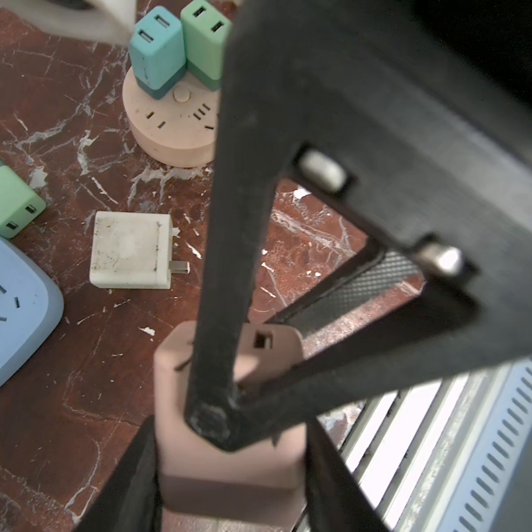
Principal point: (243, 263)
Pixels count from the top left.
From the gripper's fingertips, what is the position of the round pink power strip, in mm? Axes: x right, y down, z forward. -> (-58, -166, 164)
